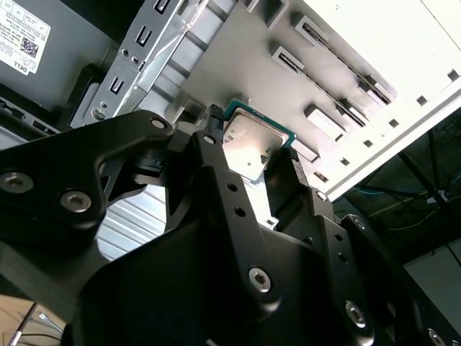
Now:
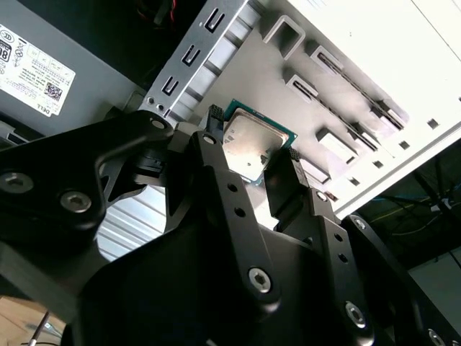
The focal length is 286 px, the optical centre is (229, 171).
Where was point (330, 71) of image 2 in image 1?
[315, 43]
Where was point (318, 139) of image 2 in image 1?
[306, 115]
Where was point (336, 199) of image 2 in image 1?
[326, 180]
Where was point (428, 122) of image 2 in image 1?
[417, 99]
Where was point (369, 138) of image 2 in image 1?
[357, 114]
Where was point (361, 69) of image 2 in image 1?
[348, 43]
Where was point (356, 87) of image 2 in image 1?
[343, 60]
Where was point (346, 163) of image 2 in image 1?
[334, 140]
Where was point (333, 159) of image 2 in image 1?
[322, 137]
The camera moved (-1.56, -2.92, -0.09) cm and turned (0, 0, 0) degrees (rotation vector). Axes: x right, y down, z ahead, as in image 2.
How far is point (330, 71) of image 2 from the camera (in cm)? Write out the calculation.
Same point in image 1: (315, 43)
Lens distortion: small
Corrected for the turn = (315, 43) rotated by (0, 0, 0) degrees = (315, 43)
Parallax in y = 43 - 71 = -28 px
Pixels from centre = 43 - 171 = -128 px
Depth = (focal length * move down - pixels from centre * move ahead) / parallax = (286 * (-2.92) - (-128) * (-0.09)) / (-28) = (-835.12 - 11.52) / (-28) = -846.64 / (-28) = 30.2 cm
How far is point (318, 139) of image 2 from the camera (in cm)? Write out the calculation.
Same point in image 1: (306, 115)
Lens distortion: small
Corrected for the turn = (306, 115) rotated by (0, 0, 0) degrees = (306, 115)
Parallax in y = 115 - 139 = -24 px
Pixels from centre = 115 - 171 = -56 px
Depth = (focal length * move down - pixels from centre * move ahead) / parallax = (286 * (-2.92) - (-56) * (-0.09)) / (-24) = (-835.12 - 5.04) / (-24) = -840.16 / (-24) = 35.0 cm
